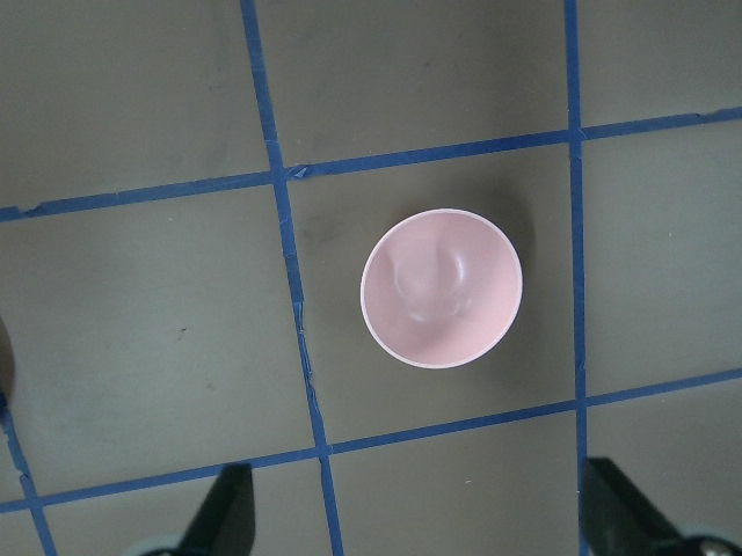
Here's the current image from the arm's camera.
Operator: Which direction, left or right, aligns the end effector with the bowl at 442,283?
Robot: right
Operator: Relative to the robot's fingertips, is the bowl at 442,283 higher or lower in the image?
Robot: higher
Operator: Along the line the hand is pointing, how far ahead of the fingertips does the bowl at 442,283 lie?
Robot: 28.0 cm
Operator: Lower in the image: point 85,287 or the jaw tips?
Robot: the jaw tips
